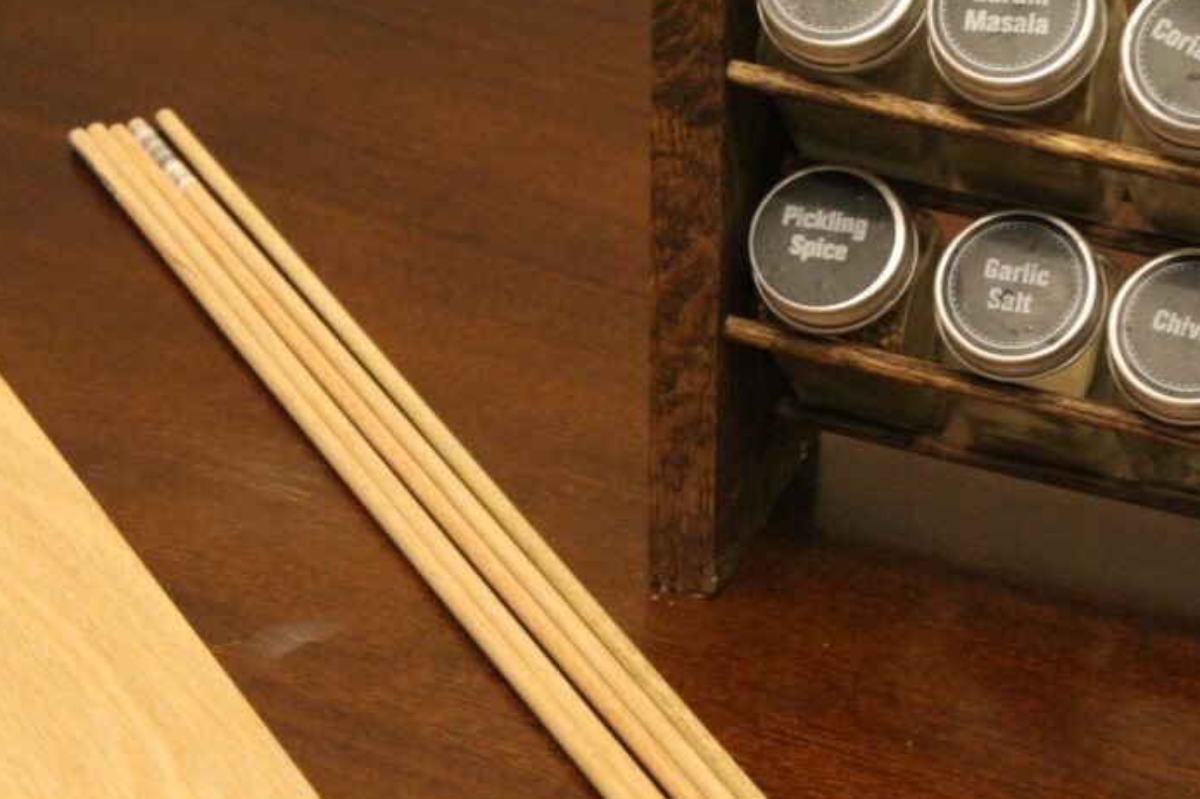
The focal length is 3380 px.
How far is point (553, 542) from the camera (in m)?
0.934
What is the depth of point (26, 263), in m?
1.040
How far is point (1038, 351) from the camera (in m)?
0.842
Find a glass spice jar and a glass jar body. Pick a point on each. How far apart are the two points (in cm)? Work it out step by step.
Glass spice jar: pixel (852, 28), depth ~ 82.5 cm
Glass jar body: pixel (1059, 116), depth ~ 83.0 cm
Offset across the image ~ 5.5 cm
Depth offset = 83.0 - 82.5 = 0.5 cm
Total distance = sqrt(offset across the image**2 + depth offset**2) = sqrt(5.5**2 + 0.5**2) = 5.5 cm
